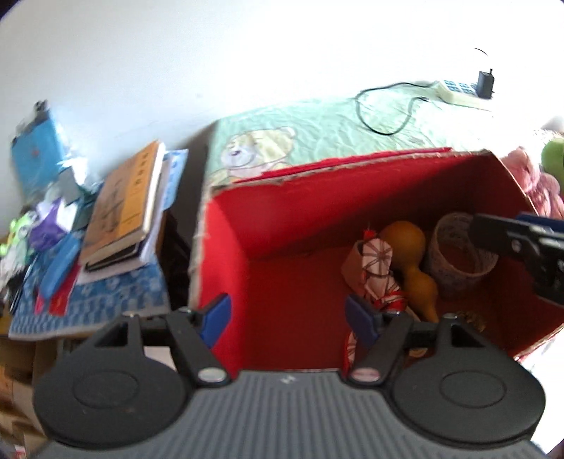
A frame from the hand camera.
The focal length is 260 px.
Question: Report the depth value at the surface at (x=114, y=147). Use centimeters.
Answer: 57

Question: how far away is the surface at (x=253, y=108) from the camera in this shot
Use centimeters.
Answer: 58

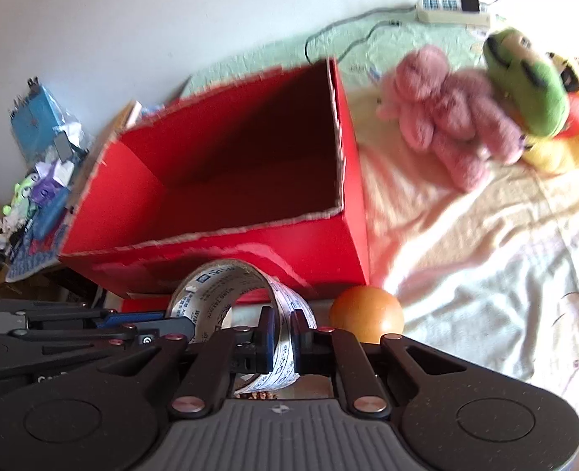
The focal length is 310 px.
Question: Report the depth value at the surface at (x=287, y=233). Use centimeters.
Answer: 18

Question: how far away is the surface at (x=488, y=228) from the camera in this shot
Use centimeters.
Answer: 25

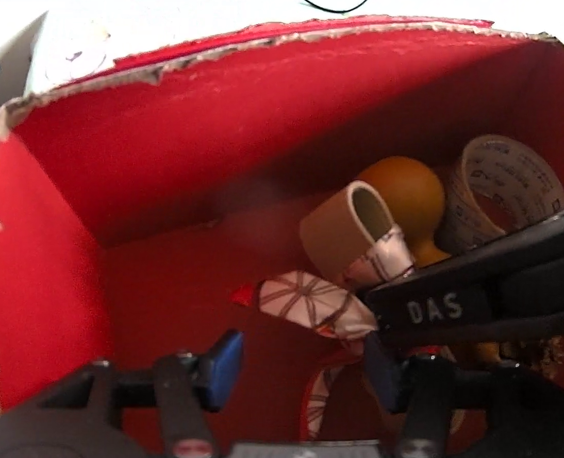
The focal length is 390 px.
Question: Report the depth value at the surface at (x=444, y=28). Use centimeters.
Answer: 15

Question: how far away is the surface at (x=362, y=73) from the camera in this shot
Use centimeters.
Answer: 17

